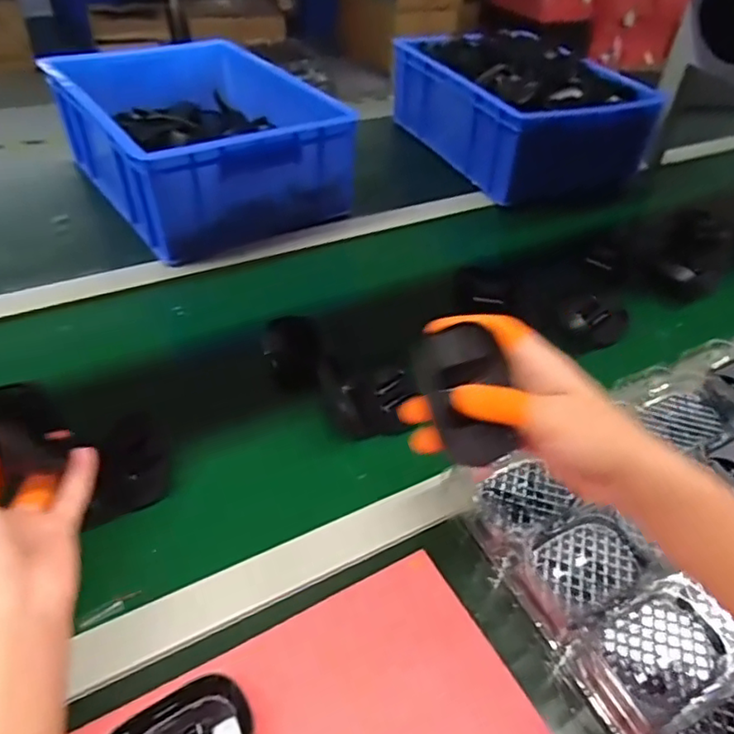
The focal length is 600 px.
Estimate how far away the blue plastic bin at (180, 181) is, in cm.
88.9
